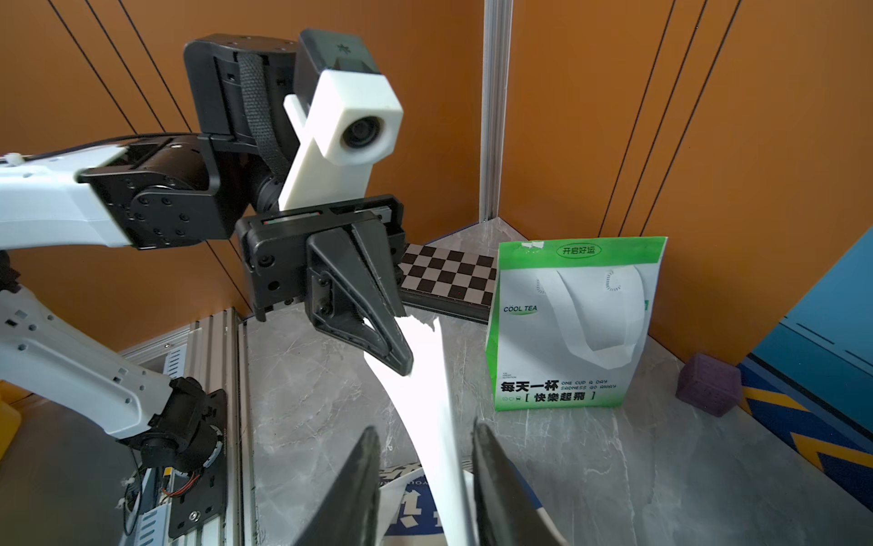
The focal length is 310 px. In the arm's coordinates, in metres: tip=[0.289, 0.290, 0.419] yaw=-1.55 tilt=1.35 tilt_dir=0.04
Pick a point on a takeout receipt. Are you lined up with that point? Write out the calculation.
Takeout receipt: at (424, 393)
Where the gripper would land if it went straight down: (435, 481)
Offset right in the picture ≈ -0.003 m
Offset up in the picture ≈ 0.029 m
Picture right, in the arm's axes = (cos(yaw), sin(yaw)) = (cos(-1.55), sin(-1.55)) = (0.021, -1.000)
Picture up, in the arm's axes = (-sin(yaw), cos(yaw)) = (1.000, 0.021)
Move = offset right × picture right + offset up × picture up = -0.003 × (0.021, -1.000) + 0.029 × (1.000, 0.021) = (0.029, 0.004) m
Target = tip + move = (0.289, 0.290) + (0.029, 0.004) = (0.318, 0.294) m
Length of the move = √(0.029² + 0.004²) = 0.029 m
Lined up (within 0.02 m)? 0.029 ≥ 0.02, so no
